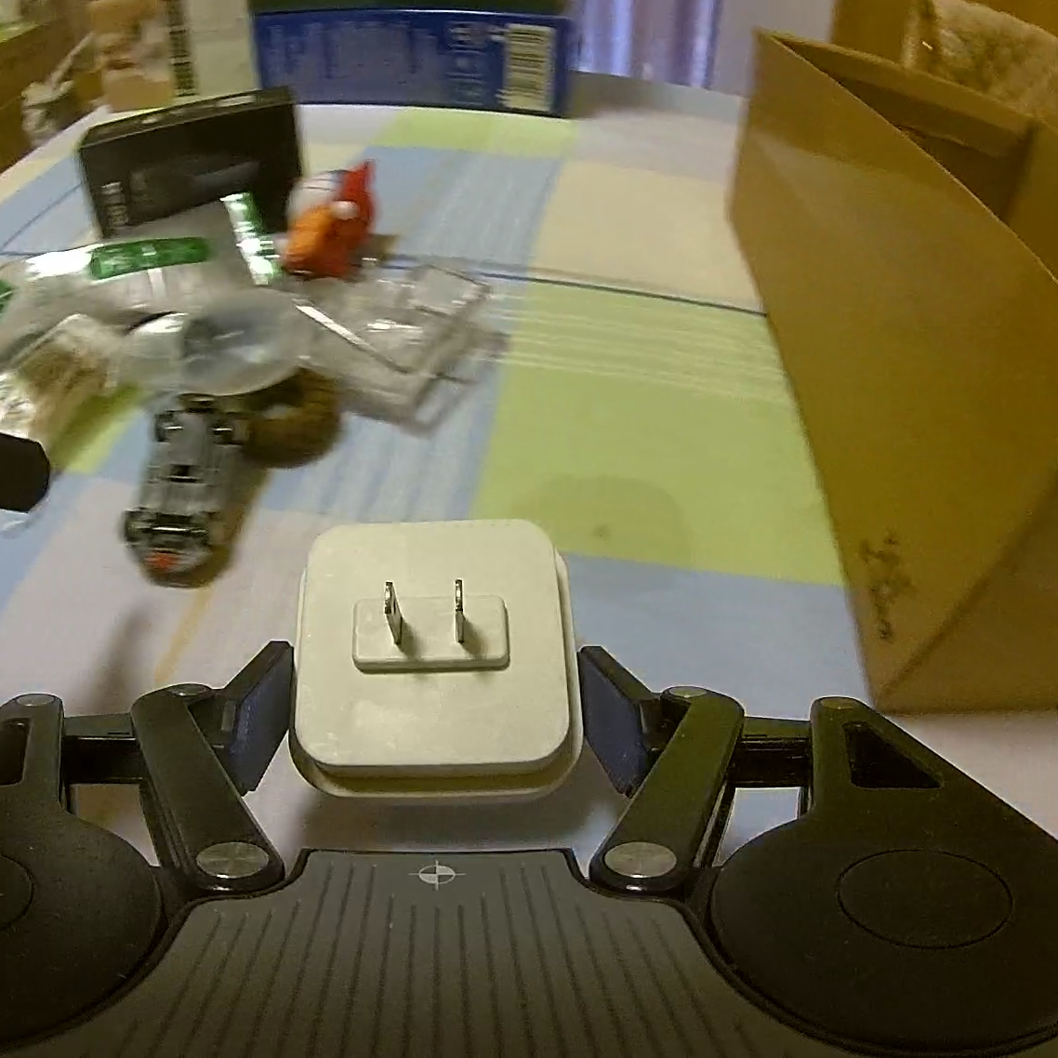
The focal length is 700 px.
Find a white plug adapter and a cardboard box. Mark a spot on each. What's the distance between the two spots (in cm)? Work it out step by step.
White plug adapter: pixel (434, 631), depth ~ 12.4 cm
Cardboard box: pixel (972, 296), depth ~ 13.1 cm
Offset in the image plane ~ 15.4 cm
Depth offset = 13.1 - 12.4 = 0.7 cm
Straight-line distance = sqrt(offset in the image plane**2 + depth offset**2) = sqrt(15.4**2 + 0.7**2) = 15.4 cm
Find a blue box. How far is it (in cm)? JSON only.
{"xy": [336, 57], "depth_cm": 51.6}
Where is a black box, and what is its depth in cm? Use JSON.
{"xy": [150, 165], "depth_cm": 33.0}
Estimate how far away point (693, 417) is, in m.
0.268
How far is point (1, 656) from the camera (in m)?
0.193
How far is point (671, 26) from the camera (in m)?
1.167
